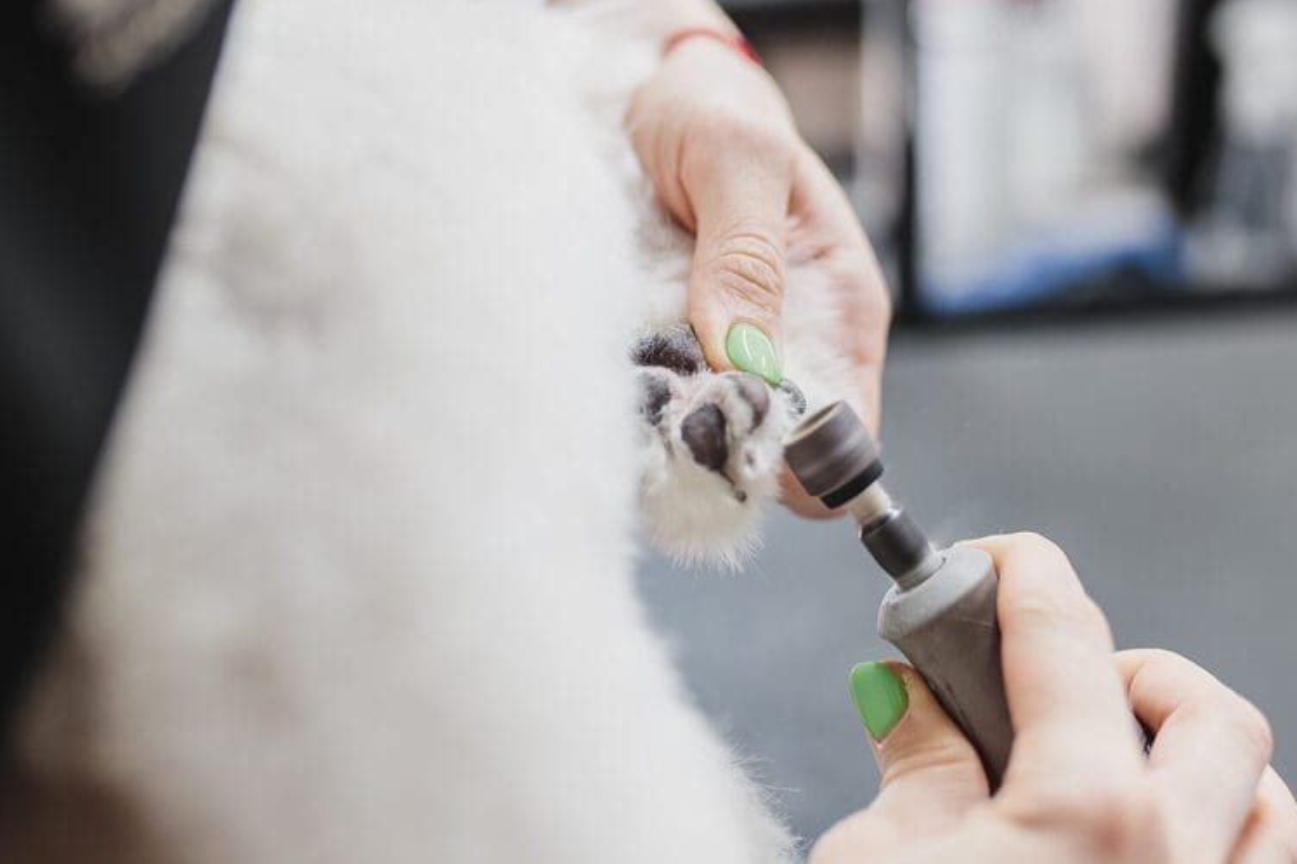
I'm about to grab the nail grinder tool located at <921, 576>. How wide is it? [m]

Something like 0.026 m.

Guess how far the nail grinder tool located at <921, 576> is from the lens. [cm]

The depth is 43.6 cm.

